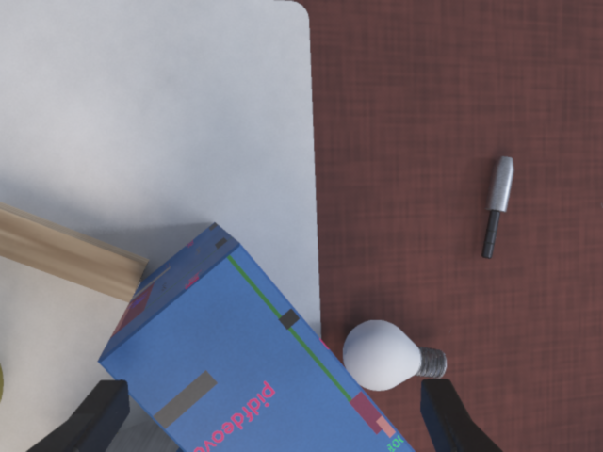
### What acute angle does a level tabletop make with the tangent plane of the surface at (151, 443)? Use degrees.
90

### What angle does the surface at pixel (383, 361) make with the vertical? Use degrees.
77

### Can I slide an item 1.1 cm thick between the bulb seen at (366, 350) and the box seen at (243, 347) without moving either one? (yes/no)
no

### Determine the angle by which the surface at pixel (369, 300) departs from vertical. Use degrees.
90

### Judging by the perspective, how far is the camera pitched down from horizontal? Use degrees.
77

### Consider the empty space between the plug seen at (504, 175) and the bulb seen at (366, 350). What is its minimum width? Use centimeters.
6.3

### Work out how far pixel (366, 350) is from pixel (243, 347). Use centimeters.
13.3

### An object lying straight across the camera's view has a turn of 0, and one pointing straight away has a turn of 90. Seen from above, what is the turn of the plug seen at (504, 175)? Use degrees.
79

